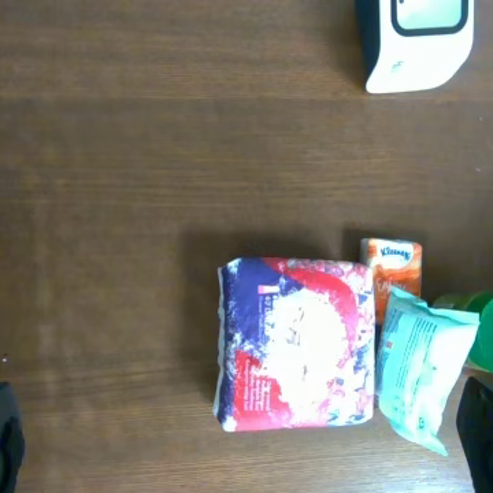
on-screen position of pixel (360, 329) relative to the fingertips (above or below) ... above
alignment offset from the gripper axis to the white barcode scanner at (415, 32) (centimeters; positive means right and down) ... (15.1, -7.1)
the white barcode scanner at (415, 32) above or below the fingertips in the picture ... above
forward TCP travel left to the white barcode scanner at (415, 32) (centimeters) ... 36.1
